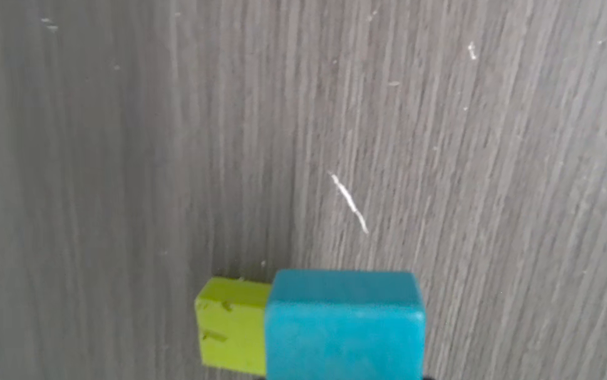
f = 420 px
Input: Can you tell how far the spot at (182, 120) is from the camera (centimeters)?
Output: Around 15.2 centimeters.
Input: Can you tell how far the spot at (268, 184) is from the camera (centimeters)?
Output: Around 15.2 centimeters.
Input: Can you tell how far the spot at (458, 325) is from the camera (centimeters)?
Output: Around 15.1 centimeters.
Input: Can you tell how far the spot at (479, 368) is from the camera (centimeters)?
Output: Around 15.6 centimeters.
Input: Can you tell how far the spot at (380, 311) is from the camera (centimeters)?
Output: Around 7.1 centimeters.
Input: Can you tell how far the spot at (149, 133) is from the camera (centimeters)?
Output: Around 15.8 centimeters.
